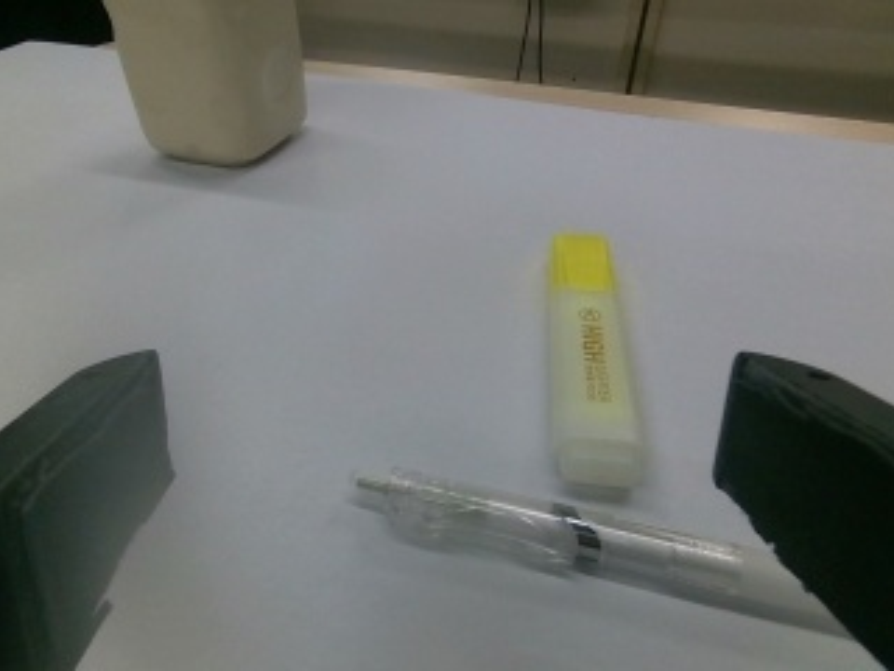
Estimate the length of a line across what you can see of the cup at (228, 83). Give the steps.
True size: about 9.6 cm
Endpoints: (127, 83), (303, 83)
Apparent size = 303 - 127 = 176 px
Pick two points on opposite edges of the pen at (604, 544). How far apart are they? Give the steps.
True size: about 1.5 cm
Endpoints: (598, 576), (611, 516)
Apparent size = sqrt((611 - 598)^2 + (576 - 516)^2) = 61 px
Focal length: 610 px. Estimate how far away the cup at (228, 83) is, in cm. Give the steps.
Depth = focal length * true size / apparent size = 610 * 9.6 / 176 = 33.3 cm
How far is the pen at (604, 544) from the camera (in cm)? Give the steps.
Depth = focal length * true size / apparent size = 610 * 1.5 / 61 = 15.0 cm
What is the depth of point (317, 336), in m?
0.225
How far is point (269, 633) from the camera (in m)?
0.140
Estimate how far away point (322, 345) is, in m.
0.221
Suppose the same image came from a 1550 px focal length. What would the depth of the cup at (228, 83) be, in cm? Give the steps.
Depth = focal length * true size / apparent size = 1550 * 9.6 / 176 = 84.5 cm
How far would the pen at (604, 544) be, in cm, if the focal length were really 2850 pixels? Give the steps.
Depth = focal length * true size / apparent size = 2850 * 1.5 / 61 = 70.1 cm
